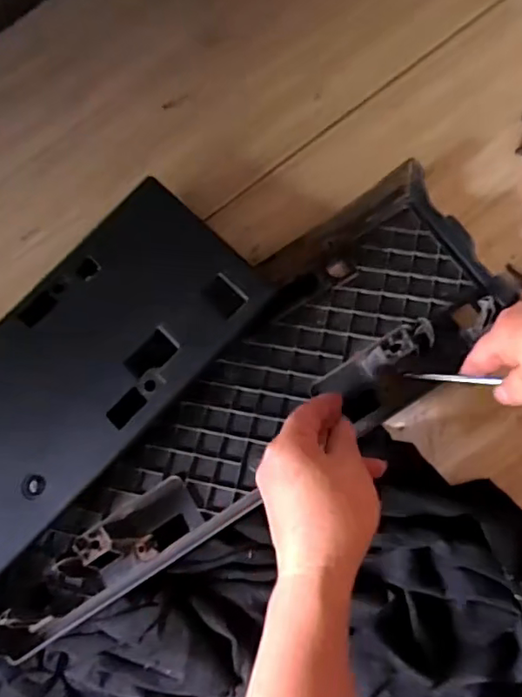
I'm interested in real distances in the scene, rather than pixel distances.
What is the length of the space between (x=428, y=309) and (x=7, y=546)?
0.362 m

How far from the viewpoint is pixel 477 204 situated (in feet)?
1.663

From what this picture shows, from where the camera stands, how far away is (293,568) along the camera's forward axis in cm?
33.0

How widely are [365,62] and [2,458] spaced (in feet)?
1.505

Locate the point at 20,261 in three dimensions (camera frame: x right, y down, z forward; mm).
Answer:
(-216, -78, 550)

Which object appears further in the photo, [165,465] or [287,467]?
[165,465]

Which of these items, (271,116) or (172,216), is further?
(271,116)

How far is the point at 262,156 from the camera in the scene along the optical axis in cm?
54.2

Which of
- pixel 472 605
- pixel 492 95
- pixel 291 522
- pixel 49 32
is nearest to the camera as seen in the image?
pixel 291 522

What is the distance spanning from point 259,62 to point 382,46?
114 millimetres

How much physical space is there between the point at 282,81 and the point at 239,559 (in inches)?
16.40

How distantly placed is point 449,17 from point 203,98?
0.789 feet

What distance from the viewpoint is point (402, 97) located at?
54.1cm

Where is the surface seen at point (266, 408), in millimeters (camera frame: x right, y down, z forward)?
(5, 48, 467)

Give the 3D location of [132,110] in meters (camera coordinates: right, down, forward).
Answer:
(-0.113, -0.210, 0.541)

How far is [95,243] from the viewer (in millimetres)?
483

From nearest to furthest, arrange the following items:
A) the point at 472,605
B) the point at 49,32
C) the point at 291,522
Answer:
the point at 291,522 < the point at 472,605 < the point at 49,32

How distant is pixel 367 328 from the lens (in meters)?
0.476

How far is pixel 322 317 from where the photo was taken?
48.7cm

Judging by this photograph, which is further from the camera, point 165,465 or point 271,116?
point 271,116

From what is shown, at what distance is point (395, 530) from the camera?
436 millimetres

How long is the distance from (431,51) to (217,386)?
14.35 inches

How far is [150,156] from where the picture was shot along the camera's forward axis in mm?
529
